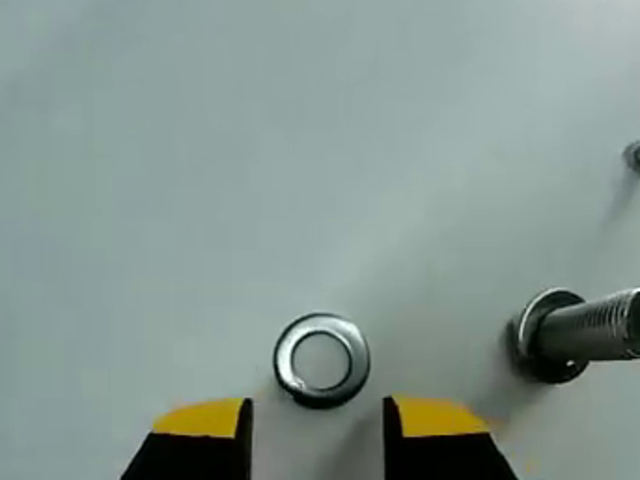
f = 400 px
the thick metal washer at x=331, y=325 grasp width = 36 mm
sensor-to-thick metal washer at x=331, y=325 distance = 147 mm
